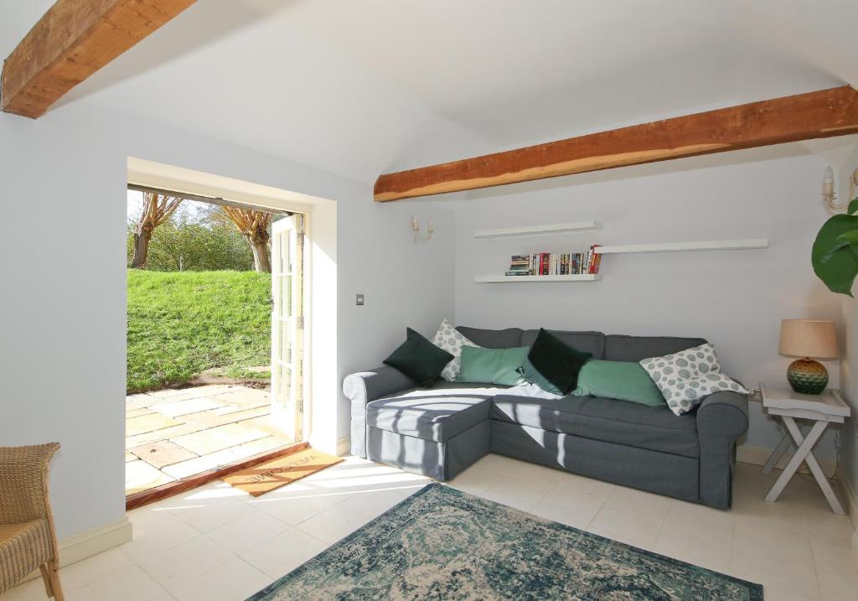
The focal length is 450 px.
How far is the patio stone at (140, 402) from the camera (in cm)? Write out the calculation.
Edges: (125, 403), (155, 399)
Real size ~ 35.2 cm
Size in pixels = sqrt((155 - 125)**2 + (403 - 399)**2) = 30 px
Distance = focal length * real size / size in pixels = 450 * 35.2 / 30 = 528.0 cm
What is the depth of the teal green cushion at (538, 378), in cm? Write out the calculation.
Edges: (525, 360), (561, 395)
Real size ~ 41.2 cm
Size in pixels = sqrt((561 - 525)**2 + (395 - 360)**2) = 50 px
Distance = focal length * real size / size in pixels = 450 * 41.2 / 50 = 370.8 cm
